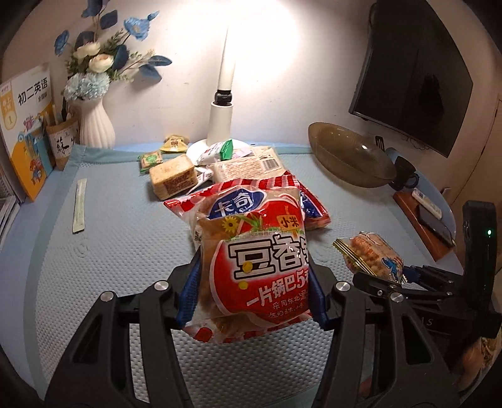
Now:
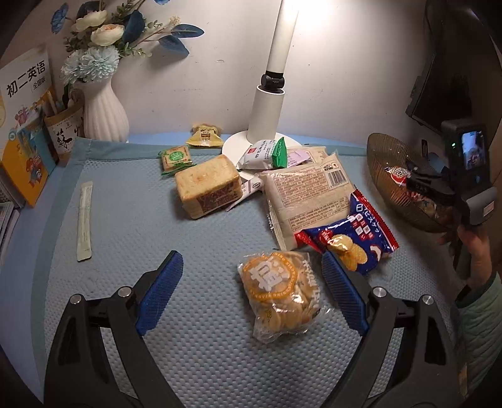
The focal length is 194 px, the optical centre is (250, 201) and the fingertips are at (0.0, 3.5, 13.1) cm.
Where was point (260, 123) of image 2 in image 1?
[215, 131]
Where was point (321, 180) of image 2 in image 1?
[256, 166]
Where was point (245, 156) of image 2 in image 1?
[202, 155]
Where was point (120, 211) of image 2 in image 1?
[107, 197]
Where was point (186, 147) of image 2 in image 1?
[159, 152]
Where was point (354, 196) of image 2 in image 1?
[285, 176]
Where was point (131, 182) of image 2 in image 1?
[117, 178]
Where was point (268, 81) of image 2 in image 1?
[219, 97]
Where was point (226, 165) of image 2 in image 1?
[185, 160]
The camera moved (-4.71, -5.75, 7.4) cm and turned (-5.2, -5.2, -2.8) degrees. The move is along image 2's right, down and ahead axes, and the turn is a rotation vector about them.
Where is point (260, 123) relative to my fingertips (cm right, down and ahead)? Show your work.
Match in image 1: (215, 131)
Lens distortion: too large to triangulate
Estimated depth: about 29.7 cm
Right of the camera: about 1.6 cm
Down from the camera: about -12.7 cm
From the fingertips = (right, down, depth) - fingertips = (1.6, -12.7, 29.7) - (0.0, 3.5, 13.1) = (1.6, -16.2, 16.6) cm
Between the fingers? no
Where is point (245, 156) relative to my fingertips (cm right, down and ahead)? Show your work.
Match in image 1: (202, 155)
Lens distortion: too large to triangulate
Estimated depth: about 27.5 cm
Right of the camera = (x - centre x) * depth / focal length = (245 - 250) * 27.5 / 194 = -0.7 cm
Down from the camera = (y - centre y) * depth / focal length = (156 - 201) * 27.5 / 194 = -6.4 cm
From the fingertips = (right, down, depth) - fingertips = (-0.7, -6.4, 27.5) - (0.0, 3.5, 13.1) = (-0.7, -9.9, 14.4) cm
Between the fingers? no
